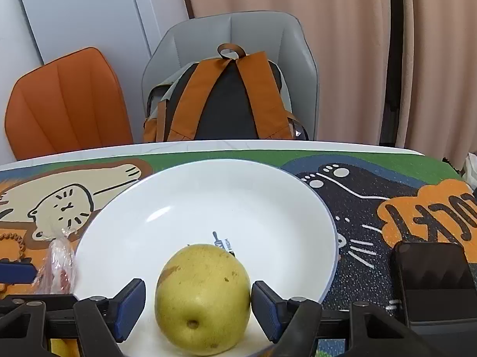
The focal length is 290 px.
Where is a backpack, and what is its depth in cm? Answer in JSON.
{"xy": [220, 96], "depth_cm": 60.0}
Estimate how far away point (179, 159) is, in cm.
38.9
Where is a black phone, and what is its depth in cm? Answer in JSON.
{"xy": [437, 282], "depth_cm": 16.3}
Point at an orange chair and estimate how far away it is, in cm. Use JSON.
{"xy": [64, 103], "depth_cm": 95.1}
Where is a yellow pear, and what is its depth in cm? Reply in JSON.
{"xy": [203, 298], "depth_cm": 14.6}
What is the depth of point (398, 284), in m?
0.18
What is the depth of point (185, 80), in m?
0.66
